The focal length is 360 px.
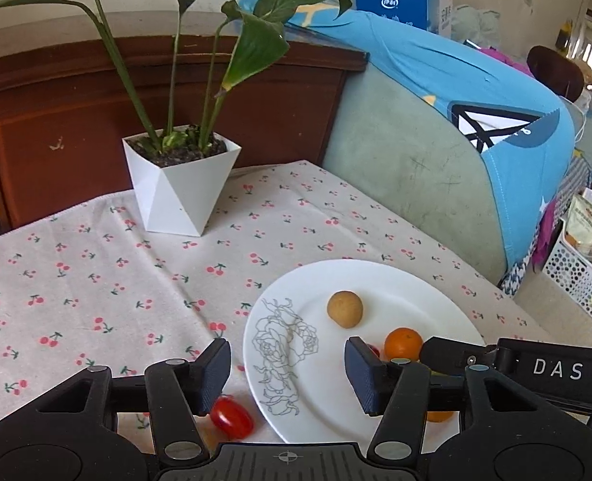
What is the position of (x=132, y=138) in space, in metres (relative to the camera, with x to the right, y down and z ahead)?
(-0.156, -0.100, 0.311)

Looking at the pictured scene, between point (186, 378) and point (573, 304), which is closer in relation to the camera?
point (186, 378)

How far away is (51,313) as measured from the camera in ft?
0.734

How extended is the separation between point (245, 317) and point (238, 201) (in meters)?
0.171

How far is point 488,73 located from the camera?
1.116ft

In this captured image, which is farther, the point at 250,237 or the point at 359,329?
the point at 250,237

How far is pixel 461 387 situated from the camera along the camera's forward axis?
87mm

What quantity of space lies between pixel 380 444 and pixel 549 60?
2.109 m

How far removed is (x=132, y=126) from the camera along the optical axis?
315 millimetres

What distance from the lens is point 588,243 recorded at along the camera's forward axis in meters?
0.895

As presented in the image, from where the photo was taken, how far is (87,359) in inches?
8.06

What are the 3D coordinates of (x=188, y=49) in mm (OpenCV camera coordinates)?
(-98, -178, 287)

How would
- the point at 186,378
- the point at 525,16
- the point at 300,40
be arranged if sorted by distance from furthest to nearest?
the point at 525,16, the point at 300,40, the point at 186,378

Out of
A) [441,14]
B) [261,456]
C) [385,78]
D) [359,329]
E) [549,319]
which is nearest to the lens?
[261,456]

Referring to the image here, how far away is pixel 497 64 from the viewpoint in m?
0.337

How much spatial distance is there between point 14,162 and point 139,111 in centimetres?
13.0

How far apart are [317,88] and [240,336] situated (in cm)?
34.0

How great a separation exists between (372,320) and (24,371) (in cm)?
27.0

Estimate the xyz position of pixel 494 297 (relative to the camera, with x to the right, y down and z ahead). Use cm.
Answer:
(21.6, 6.0, 34.4)

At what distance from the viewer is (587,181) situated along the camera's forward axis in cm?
124.2

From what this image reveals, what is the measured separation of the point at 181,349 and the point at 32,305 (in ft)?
0.427

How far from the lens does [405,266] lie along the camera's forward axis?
0.358 m

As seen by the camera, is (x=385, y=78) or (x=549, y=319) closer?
(x=385, y=78)
